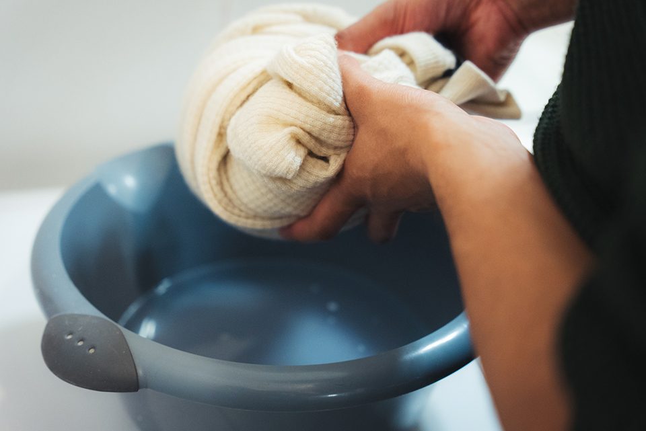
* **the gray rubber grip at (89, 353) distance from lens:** 0.638 meters.
